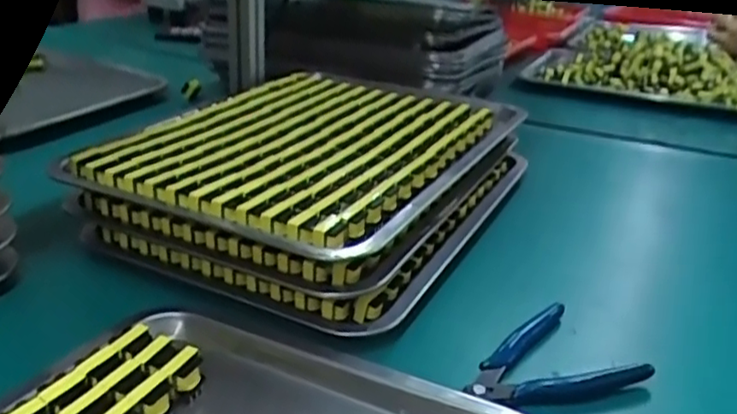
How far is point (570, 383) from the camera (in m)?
0.387
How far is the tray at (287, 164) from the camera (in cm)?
57.6
